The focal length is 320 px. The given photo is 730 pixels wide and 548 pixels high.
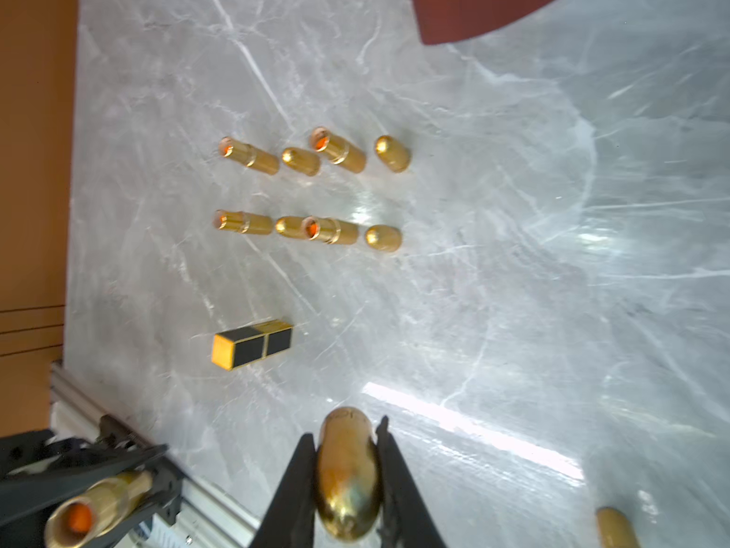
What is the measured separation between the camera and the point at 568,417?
0.211m

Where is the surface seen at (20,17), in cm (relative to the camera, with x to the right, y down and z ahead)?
(-53.4, -37.0, 45.0)

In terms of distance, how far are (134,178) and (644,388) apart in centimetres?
57.8

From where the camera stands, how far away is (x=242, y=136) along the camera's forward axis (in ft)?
1.093

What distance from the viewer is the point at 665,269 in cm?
18.9

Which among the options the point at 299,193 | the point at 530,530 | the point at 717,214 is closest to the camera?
the point at 717,214

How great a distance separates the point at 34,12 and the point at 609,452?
2.846 ft

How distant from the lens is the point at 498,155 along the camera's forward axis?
8.83 inches

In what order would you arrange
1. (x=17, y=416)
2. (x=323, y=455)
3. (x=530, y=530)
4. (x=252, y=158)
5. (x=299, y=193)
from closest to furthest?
(x=323, y=455) < (x=530, y=530) < (x=252, y=158) < (x=299, y=193) < (x=17, y=416)

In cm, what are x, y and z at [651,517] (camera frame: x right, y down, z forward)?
(16.4, 13.1, 19.4)

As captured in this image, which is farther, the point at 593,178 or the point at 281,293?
the point at 281,293

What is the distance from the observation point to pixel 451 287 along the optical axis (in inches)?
9.46

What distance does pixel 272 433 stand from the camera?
1.063ft

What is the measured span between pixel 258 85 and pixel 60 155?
47.0 centimetres

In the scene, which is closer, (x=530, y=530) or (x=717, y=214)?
(x=717, y=214)

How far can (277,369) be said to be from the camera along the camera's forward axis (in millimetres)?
319

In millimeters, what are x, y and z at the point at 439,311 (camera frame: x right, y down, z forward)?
(56, 27, 245)

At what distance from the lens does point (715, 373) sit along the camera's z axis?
181mm

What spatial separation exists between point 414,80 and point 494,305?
17.2 centimetres

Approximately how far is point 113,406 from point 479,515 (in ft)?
1.729

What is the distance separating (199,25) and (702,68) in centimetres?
45.6

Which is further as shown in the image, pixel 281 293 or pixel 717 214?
pixel 281 293

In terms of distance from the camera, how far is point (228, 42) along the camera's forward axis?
340 mm
